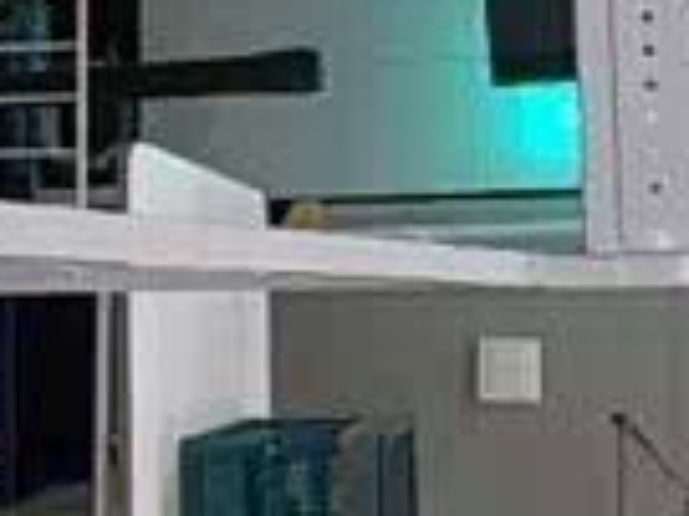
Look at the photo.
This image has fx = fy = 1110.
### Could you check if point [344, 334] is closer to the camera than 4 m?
yes

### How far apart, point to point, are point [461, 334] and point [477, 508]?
roughly 0.34 m

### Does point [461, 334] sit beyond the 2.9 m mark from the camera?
no

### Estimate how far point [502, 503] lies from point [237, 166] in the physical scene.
roughly 0.86 m

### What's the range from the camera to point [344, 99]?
roughly 2.26 m

